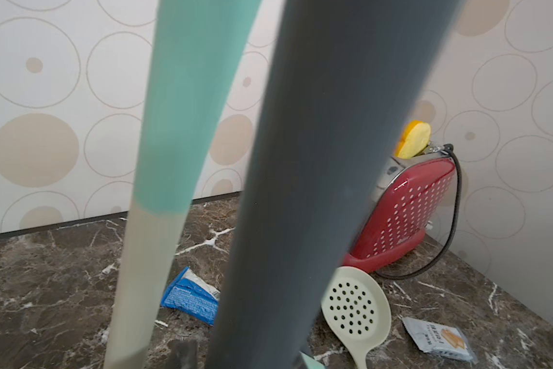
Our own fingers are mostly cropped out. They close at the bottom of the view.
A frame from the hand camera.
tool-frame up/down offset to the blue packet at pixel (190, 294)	22.5 centimetres down
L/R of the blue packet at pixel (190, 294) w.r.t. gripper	left
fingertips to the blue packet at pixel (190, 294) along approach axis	23.7 centimetres
